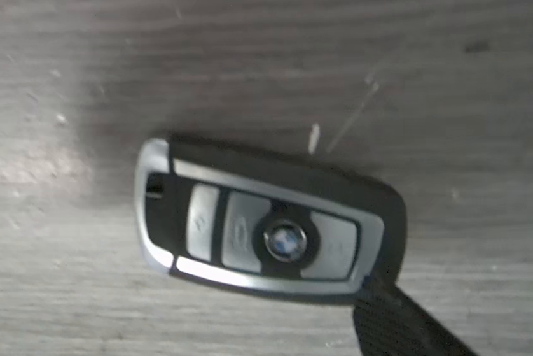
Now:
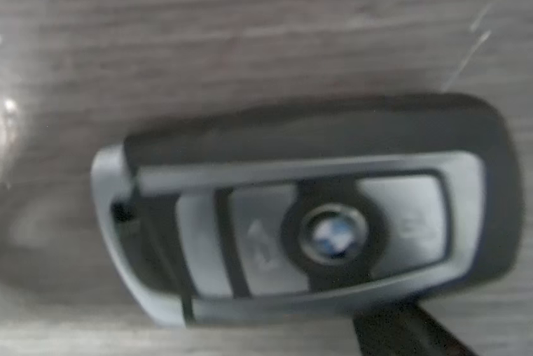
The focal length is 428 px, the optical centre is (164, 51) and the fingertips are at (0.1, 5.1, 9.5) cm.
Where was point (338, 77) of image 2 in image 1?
[279, 110]
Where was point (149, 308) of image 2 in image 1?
[152, 254]
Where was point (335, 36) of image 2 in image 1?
[277, 82]
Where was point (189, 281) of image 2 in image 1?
[183, 243]
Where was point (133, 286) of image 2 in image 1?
[146, 239]
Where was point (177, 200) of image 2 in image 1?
[195, 186]
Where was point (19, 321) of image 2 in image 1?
[53, 278]
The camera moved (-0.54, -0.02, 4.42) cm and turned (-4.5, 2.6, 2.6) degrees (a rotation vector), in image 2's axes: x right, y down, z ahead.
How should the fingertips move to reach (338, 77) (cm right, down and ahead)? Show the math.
In image 1: (279, 110)
Lens distortion: small
Corrected for the turn = (279, 110) rotated by (4.5, -2.6, -2.6) degrees = (259, 71)
Shift in x = 259 − 338 = -79 px
Pixels from centre = 259 − 164 = 95 px
Depth = (focal length × move right − pixels from centre × move ahead) / shift = (428 × (-0.54) − 95 × 4.42) / (-79) = (-231.12 − 419.9) / (-79) = -651.02 / (-79) = 8.2 cm
Right of the camera = (x − centre x) × depth / focal length = (338 − 164) × 8.2 / 428 = 3.3 cm
Down from the camera = (y − centre y) × depth / focal length = (77 − 51) × 8.2 / 428 = 0.5 cm
From the fingertips = (right, down, depth) − fingertips = (3.3, 0.5, 8.2) − (0.1, 5.1, 9.5) = (3.2, -4.6, -1.3) cm
Would closing now pinch that exact spot? no
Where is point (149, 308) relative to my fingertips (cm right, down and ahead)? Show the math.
In image 1: (152, 254)
Lens distortion: small
Corrected for the turn = (152, 254) rotated by (4.5, -2.6, -2.6) degrees = (141, 215)
Shift in y = 215 − 308 = -93 px
Pixels from centre = 215 − 51 = 164 px
Depth = (focal length × move down − pixels from centre × move ahead) / shift = (428 × (-0.02) − 164 × 4.42) / (-93) = (-8.56 − 724.88) / (-93) = -733.44 / (-93) = 7.9 cm
Right of the camera ≈ -0.3 cm
Down from the camera ≈ 4.4 cm
From the fingertips = (right, down, depth) − fingertips = (-0.3, 4.4, 7.9) − (0.1, 5.1, 9.5) = (-0.4, -0.7, -1.6) cm
Would closing now pinch that exact spot? maybe
